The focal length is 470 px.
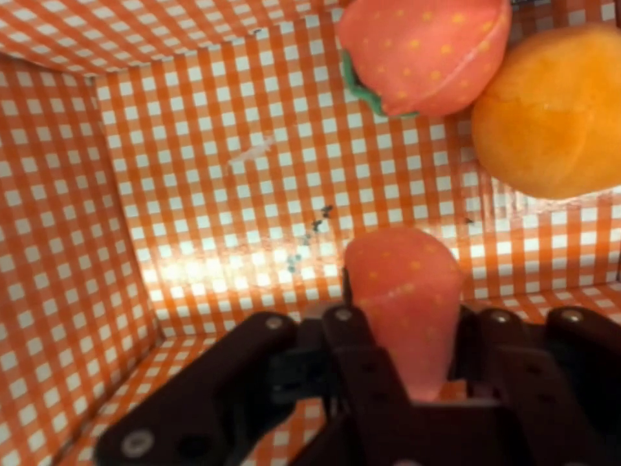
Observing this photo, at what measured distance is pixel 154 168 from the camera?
0.238 metres

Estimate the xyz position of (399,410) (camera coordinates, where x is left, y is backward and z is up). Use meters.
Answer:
(-0.016, -0.086, -0.032)

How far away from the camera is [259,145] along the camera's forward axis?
0.753 ft

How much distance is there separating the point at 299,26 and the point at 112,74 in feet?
0.311

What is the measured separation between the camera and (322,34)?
21.4 centimetres

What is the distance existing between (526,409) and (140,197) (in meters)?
0.207

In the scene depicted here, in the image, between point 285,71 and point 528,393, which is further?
point 285,71

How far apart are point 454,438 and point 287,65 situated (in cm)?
17.8

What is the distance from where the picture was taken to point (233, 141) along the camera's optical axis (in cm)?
23.0

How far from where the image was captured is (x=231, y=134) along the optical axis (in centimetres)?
23.0

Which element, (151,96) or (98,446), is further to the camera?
(151,96)

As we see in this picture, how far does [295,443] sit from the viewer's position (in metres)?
0.197

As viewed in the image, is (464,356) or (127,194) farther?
(127,194)

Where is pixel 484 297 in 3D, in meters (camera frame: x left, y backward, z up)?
(-0.085, -0.238, -0.032)

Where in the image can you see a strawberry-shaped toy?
(428,55)

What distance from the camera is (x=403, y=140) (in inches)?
8.76

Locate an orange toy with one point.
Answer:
[577, 112]

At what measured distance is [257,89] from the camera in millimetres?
223
